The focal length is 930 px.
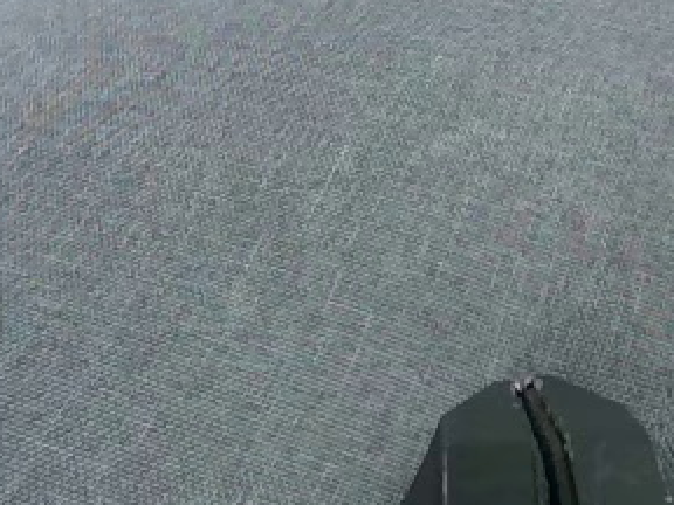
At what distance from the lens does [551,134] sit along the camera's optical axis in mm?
133

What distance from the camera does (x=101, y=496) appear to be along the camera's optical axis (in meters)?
0.095

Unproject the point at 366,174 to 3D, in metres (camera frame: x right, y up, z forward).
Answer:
(0.004, 0.011, 0.128)

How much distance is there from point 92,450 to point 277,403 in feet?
0.064

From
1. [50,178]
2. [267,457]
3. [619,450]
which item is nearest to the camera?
[619,450]

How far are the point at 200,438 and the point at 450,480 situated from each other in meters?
0.039

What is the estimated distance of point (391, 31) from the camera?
15.6cm

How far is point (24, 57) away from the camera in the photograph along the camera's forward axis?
15.5cm

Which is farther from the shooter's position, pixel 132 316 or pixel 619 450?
pixel 132 316

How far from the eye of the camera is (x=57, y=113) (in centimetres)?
14.4

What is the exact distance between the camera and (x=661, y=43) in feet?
0.508

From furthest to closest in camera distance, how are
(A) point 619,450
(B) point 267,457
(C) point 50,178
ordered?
(C) point 50,178
(B) point 267,457
(A) point 619,450

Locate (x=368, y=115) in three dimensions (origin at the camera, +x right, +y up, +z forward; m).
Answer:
(0.005, 0.020, 0.138)

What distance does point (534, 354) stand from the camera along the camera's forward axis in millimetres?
102

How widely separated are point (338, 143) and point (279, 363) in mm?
40

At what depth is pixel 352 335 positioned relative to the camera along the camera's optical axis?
4.24 inches

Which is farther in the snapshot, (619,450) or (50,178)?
(50,178)

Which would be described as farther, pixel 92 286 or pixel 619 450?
pixel 92 286

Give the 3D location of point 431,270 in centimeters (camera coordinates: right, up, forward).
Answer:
(1.2, -0.2, 11.4)

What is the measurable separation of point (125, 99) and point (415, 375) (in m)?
0.069

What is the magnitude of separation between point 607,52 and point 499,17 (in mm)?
20

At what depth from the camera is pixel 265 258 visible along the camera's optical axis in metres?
0.118
